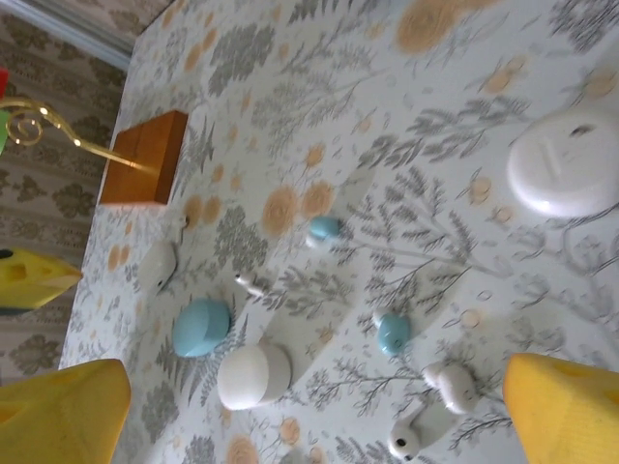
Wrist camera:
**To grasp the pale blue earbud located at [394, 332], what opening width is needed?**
1.9 centimeters

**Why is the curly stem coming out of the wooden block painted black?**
The curly stem isn't black; it is gold-coloured.

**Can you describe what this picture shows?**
White and light blue earbuds and rounded cases are scattered on a cloth patterned with leaves and flowers, with yellow gripper fingers at the edges and a wooden block holding a curly gold-coloured stem.

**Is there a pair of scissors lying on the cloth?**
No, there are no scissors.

